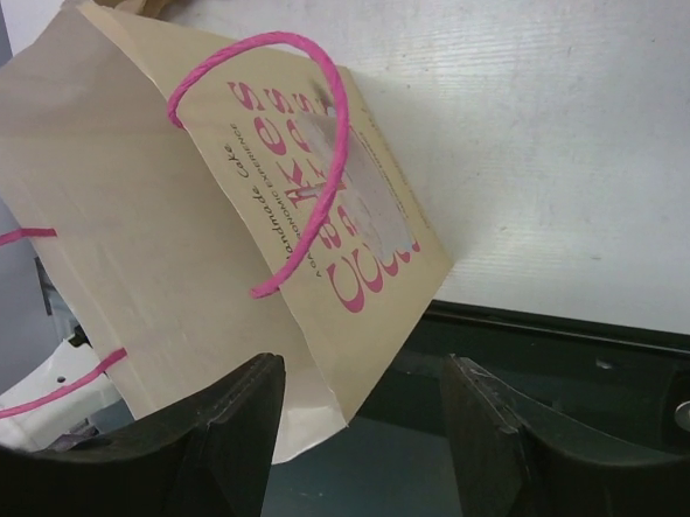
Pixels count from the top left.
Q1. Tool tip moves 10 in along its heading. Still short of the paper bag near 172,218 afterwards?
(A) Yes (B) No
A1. (B) No

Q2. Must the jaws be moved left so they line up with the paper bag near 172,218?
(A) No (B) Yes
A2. (B) Yes

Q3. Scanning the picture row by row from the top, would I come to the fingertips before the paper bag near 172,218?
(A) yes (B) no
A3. (B) no

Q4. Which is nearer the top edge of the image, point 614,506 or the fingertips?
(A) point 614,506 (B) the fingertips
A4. (B) the fingertips

